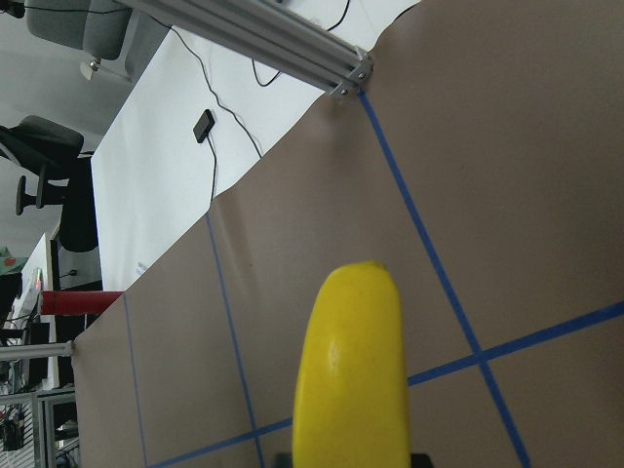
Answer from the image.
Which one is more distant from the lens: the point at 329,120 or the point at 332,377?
point at 329,120

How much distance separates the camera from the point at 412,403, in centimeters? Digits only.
50.3

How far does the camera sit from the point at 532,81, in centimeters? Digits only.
43.7

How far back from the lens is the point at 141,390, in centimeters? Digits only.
98.0

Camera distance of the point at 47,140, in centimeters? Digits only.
237.5

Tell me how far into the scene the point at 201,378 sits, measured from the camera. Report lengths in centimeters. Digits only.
81.5

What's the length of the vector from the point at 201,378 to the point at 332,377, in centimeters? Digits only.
74.3

